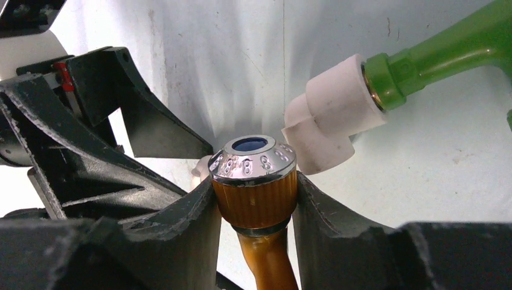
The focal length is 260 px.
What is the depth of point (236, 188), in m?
0.101
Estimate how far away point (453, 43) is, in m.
0.101
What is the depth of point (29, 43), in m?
0.168
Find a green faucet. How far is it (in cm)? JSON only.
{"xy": [471, 45], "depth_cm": 9.7}
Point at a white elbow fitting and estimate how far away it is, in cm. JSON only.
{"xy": [335, 112], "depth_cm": 12.5}
